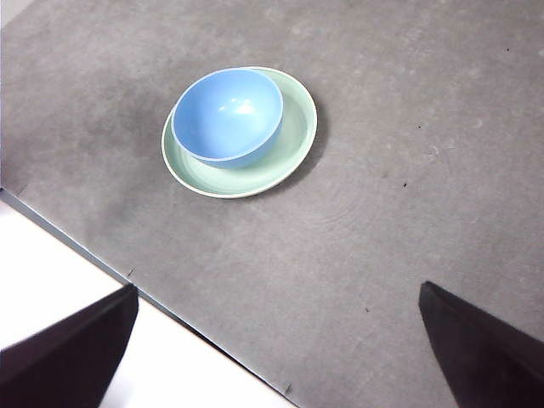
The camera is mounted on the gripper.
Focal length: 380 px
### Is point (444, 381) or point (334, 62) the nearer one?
Point (444, 381).

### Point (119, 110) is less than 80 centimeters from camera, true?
Yes.

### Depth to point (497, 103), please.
46.0 centimeters.

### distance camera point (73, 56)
63.0 centimeters.

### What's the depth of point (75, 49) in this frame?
63.7 centimeters.

